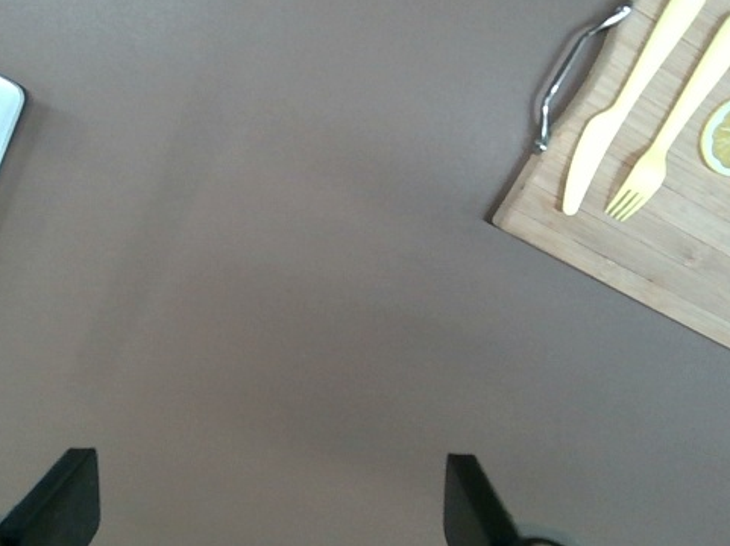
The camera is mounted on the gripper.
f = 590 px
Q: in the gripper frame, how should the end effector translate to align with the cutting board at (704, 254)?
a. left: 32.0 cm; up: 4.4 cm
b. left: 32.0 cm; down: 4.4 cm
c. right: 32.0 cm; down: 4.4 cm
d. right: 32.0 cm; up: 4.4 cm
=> d.
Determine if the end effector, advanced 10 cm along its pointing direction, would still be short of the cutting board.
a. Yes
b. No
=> a.
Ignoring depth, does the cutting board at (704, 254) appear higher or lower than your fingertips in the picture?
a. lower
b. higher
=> b.
